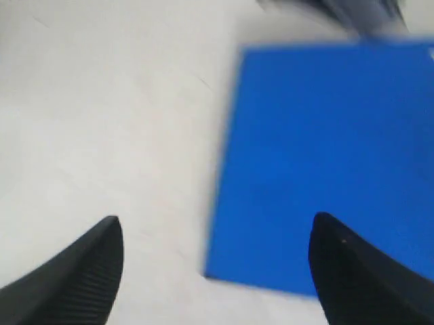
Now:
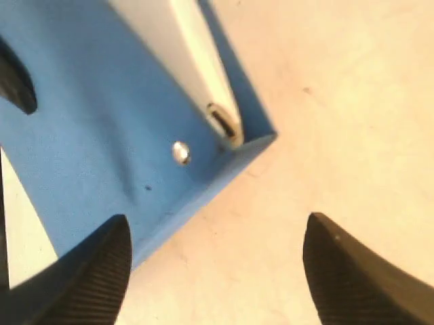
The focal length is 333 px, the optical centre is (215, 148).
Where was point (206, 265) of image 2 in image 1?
[192, 262]
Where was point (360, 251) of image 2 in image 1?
on the gripper
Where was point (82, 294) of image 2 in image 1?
on the gripper
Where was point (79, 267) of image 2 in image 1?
on the gripper
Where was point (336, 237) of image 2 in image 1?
on the gripper
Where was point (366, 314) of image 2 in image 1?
on the gripper
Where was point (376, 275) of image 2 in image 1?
on the gripper
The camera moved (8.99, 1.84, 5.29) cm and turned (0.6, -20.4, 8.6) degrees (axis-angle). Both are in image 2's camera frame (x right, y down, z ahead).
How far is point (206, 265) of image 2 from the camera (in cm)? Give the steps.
Same point in image 1: (192, 262)
Lens distortion: small
Without the rotation = (192, 262) rotated by (-0.6, 20.4, -8.6) degrees = (332, 265)
Disparity in x = 332 - 206 = 126 px
Pixels from centre = 332 - 215 = 117 px
Depth = (focal length * move right - pixels from centre * move ahead) / disparity = (333 * 8.99 - 117 * 5.29) / 126 = (2993.67 - 618.93) / 126 = 2374.74 / 126 = 18.8 cm
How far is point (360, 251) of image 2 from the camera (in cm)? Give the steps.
Same point in image 1: it moves with the camera, so can't triangulate
Depth by eye ~ 9.0 cm
